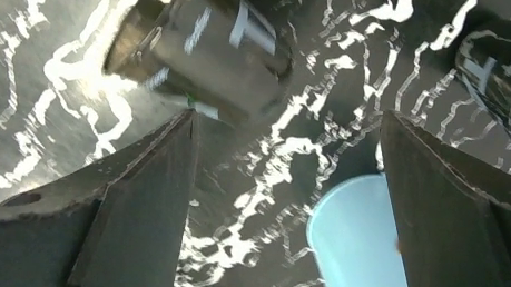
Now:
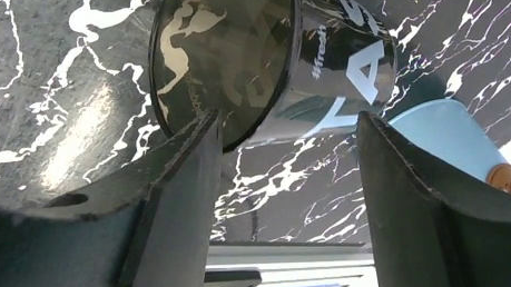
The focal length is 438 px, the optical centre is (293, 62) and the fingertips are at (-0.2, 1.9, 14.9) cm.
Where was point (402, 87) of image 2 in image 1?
[329, 156]
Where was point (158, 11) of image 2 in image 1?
[103, 67]
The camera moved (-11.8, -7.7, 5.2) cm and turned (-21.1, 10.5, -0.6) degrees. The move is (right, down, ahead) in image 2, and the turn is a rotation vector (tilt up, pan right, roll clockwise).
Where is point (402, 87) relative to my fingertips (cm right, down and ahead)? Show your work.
In image 1: (329, 156)
Lens distortion: small
With the camera's turn undone = (329, 156) rotated by (21.1, -10.5, 0.6) degrees = (247, -8)
Parallax in x = 247 - 402 = -155 px
Pixels from centre = 247 - 293 = -46 px
Depth = (focal length * move right - pixels from centre * move ahead) / parallax = (438 * (-11.8) - (-46) * 5.2) / (-155) = (-5168.4 - (-239.2)) / (-155) = -4929.2 / (-155) = 31.8 cm
Right of the camera = (x - centre x) * depth / focal length = (402 - 293) * 31.8 / 438 = 7.9 cm
Down from the camera = (y - centre y) * depth / focal length = (87 - 62) * 31.8 / 438 = 1.8 cm
From the fingertips = (right, down, depth) - fingertips = (7.9, 1.8, 31.8) - (-0.2, 1.9, 14.9) = (8.1, -0.1, 16.9) cm
Would the fingertips close on that exact spot? no
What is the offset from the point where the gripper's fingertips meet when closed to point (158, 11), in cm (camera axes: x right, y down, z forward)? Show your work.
In image 1: (103, 67)
Lens distortion: small
With the camera's turn undone = (103, 67) rotated by (21.1, -10.5, 0.6) degrees = (-21, -114)
Parallax in x = -21 - 158 = -179 px
Pixels from centre = -21 - 293 = -314 px
Depth = (focal length * move right - pixels from centre * move ahead) / parallax = (438 * (-11.8) - (-314) * 5.2) / (-179) = (-5168.4 - (-1632.8)) / (-179) = -3535.6 / (-179) = 19.8 cm
Right of the camera = (x - centre x) * depth / focal length = (158 - 293) * 19.8 / 438 = -6.1 cm
Down from the camera = (y - centre y) * depth / focal length = (11 - 62) * 19.8 / 438 = -2.3 cm
From the fingertips = (right, down, depth) - fingertips = (-6.1, -2.3, 19.8) - (-0.2, 1.9, 14.9) = (-5.9, -4.2, 4.9) cm
Would the fingertips close on that exact spot? no
